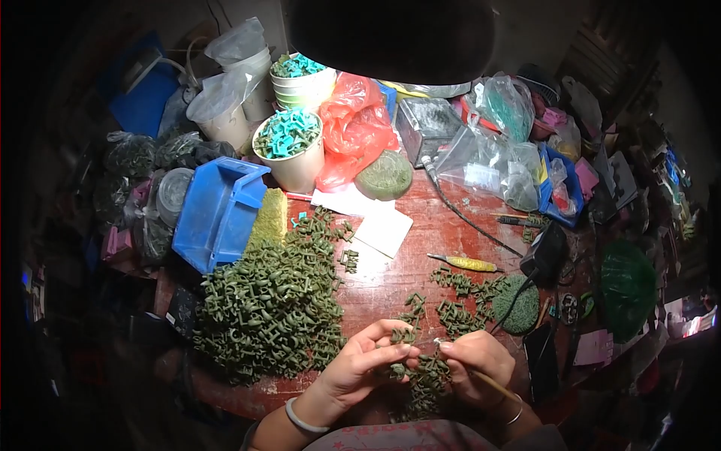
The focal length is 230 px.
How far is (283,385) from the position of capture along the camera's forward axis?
0.293 m

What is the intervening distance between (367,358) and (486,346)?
0.429 feet

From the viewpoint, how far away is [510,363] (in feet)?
0.629

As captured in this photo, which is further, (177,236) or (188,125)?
(188,125)

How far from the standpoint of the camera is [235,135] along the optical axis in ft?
1.347

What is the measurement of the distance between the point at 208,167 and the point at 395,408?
0.489m

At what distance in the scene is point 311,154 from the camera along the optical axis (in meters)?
0.332

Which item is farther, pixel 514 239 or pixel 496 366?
pixel 514 239

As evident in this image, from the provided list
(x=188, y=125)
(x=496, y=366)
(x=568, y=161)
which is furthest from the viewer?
(x=568, y=161)

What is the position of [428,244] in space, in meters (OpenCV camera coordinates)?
(0.098, 0.014, 0.390)

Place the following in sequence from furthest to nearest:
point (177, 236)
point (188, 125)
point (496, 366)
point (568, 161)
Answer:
point (568, 161), point (188, 125), point (177, 236), point (496, 366)

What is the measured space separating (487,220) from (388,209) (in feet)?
0.657

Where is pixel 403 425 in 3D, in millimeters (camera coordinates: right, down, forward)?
(42, 245, 225)

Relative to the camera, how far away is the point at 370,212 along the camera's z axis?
0.400 metres

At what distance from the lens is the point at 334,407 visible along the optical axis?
22.9 cm

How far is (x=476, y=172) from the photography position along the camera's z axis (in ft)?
1.382

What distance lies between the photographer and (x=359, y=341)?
27.1cm

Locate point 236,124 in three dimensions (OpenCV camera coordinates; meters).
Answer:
(-0.295, -0.244, 0.398)

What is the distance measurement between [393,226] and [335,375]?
9.99 inches

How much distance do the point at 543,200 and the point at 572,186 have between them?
0.149 metres

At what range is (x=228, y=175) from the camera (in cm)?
33.2

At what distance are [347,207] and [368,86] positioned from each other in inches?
8.46
